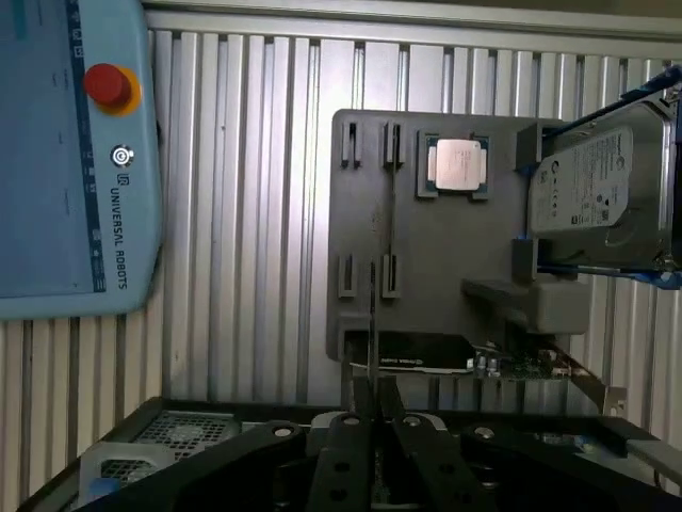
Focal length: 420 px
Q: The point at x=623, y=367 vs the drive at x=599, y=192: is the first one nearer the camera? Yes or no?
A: No.
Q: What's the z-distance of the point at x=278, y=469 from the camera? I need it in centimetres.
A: Around 9.6 centimetres.
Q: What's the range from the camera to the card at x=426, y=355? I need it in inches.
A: Around 11.7 inches.
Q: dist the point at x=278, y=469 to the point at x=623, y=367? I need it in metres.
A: Around 0.401 metres.
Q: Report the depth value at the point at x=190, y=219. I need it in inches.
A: Around 14.3 inches.
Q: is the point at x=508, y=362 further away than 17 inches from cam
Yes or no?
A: No.
